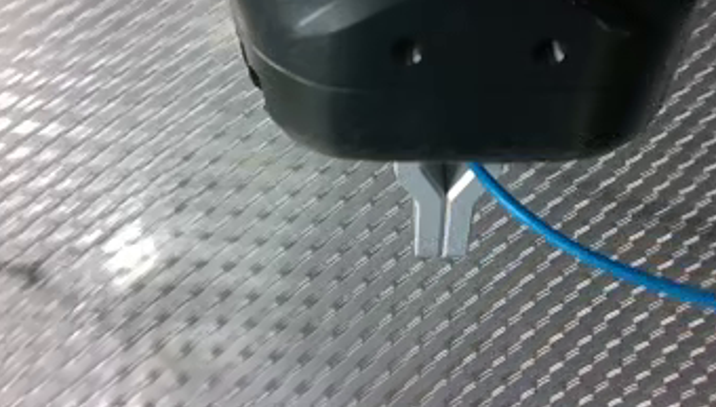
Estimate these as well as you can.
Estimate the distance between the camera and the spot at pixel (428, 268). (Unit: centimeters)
45.5 centimetres
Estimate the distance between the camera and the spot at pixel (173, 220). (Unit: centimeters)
46.6 centimetres
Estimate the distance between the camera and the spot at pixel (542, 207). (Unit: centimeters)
46.3 centimetres
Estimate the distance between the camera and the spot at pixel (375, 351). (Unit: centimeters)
44.1 centimetres
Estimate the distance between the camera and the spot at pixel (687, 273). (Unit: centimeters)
45.0 centimetres
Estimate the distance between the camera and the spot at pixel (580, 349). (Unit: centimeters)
43.8 centimetres
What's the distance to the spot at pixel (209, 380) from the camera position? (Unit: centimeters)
43.8 centimetres
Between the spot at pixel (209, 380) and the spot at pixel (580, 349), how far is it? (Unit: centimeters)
25.4 centimetres
